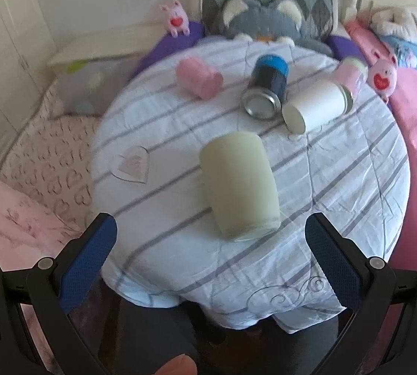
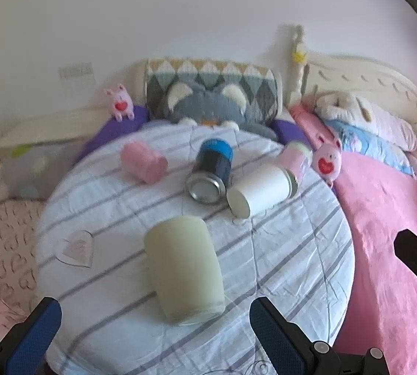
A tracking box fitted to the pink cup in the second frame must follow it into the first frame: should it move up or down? up
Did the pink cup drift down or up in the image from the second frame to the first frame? up
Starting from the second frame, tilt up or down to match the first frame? down
